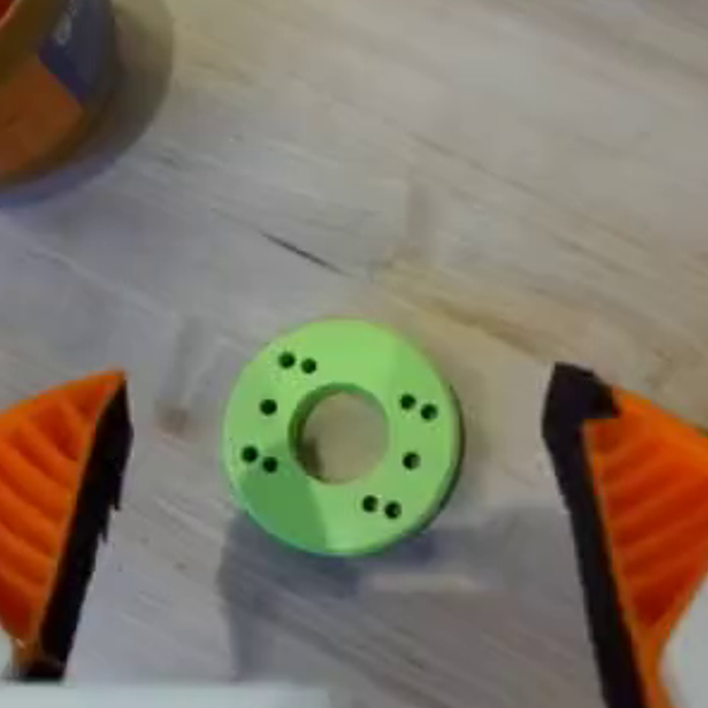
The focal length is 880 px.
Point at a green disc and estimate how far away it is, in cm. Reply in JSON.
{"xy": [350, 517], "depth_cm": 31.7}
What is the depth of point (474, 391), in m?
0.34
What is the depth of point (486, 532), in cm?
32.8
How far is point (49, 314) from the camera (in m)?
0.37
